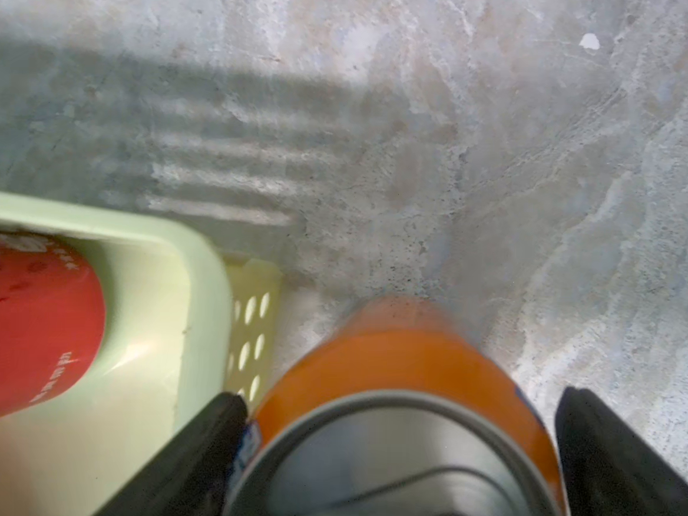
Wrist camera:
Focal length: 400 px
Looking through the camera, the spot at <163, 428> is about 17.5 cm away.
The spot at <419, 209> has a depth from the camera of 17.5 cm.
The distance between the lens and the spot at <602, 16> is 17.4 cm.
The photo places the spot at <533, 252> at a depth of 16.7 cm.
